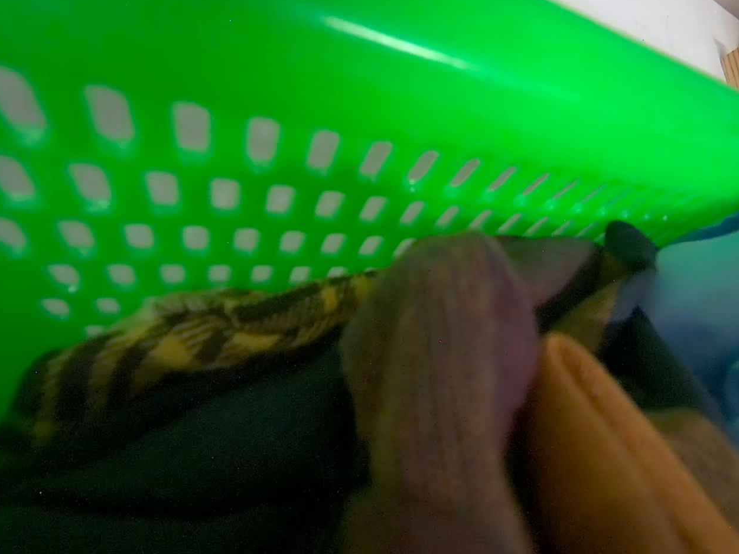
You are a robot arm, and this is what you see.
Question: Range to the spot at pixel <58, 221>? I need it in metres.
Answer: About 0.073 metres.

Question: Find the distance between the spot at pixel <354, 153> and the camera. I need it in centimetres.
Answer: Close to 6.8 centimetres.

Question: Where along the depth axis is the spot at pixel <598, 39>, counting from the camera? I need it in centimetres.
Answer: Looks like 6.1 centimetres.

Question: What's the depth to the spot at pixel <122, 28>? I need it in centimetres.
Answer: That's 4.9 centimetres.

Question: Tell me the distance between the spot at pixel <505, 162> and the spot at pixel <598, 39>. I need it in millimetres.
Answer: My estimate is 25 millimetres.

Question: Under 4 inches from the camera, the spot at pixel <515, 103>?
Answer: Yep.

